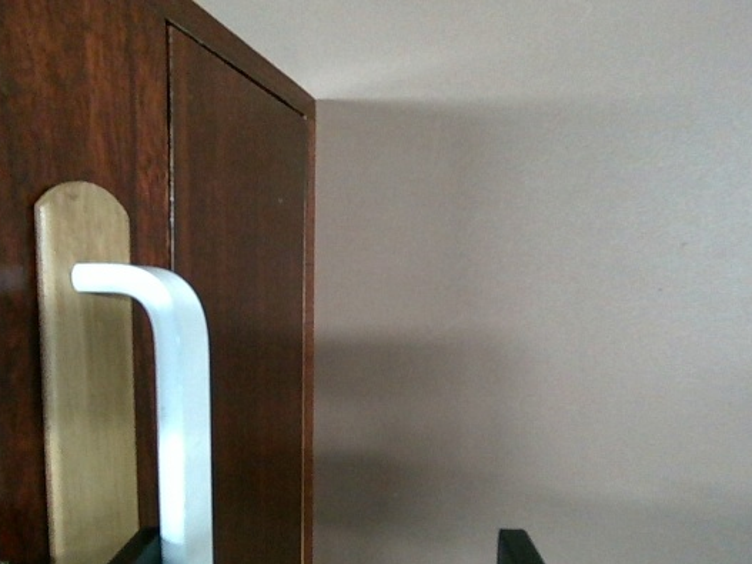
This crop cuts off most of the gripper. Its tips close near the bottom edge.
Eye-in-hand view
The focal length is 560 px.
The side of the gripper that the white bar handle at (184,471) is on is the left.
